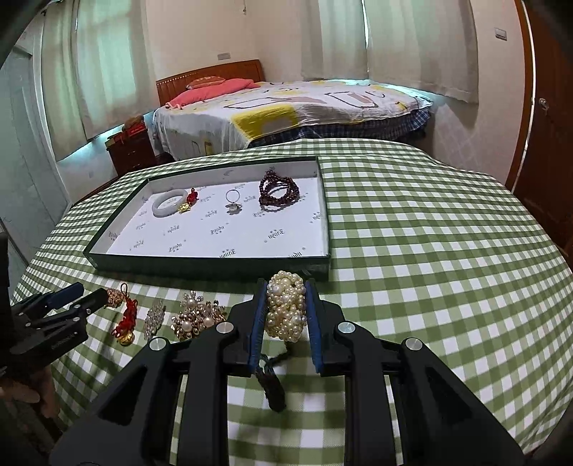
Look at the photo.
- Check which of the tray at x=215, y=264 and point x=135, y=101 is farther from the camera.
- Point x=135, y=101
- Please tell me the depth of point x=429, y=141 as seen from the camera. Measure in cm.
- Approximately 133.3 cm
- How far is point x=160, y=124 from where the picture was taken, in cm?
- Approximately 156.9 cm
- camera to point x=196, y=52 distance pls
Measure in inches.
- Approximately 71.9 in
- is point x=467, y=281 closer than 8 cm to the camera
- No
